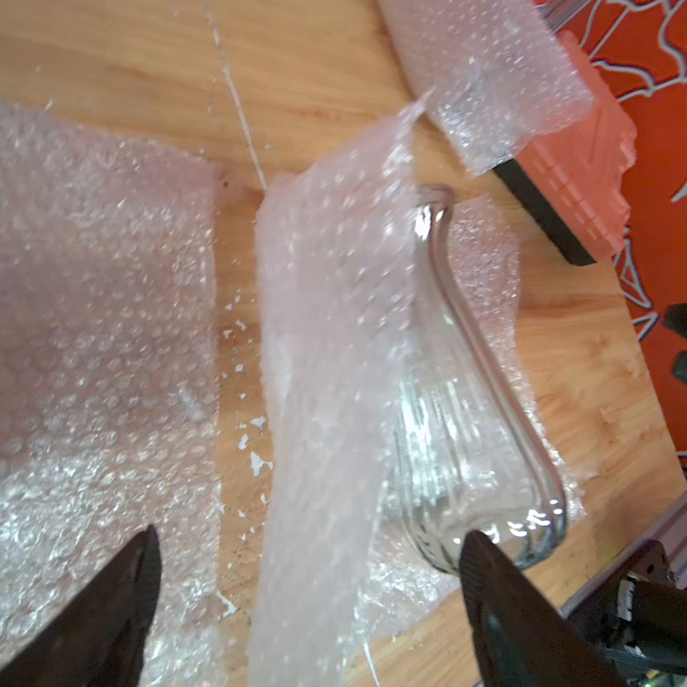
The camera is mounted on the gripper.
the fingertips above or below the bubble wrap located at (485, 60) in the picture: Below.
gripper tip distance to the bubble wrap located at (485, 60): 15.4 in.
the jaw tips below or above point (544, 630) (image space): Above.
